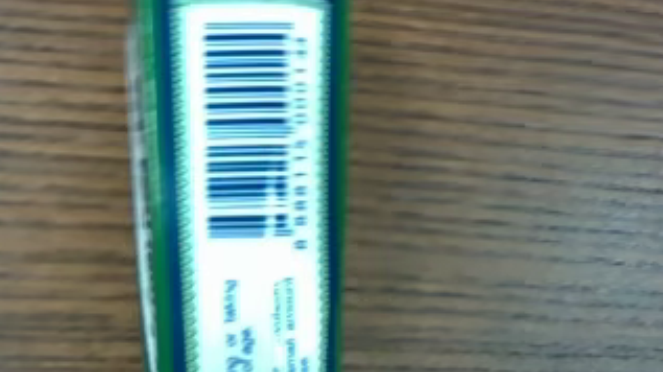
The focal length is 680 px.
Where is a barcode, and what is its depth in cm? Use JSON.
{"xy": [245, 47], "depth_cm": 7.1}
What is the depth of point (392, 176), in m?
0.117
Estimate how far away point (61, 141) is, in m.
0.108
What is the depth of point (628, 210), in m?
0.124
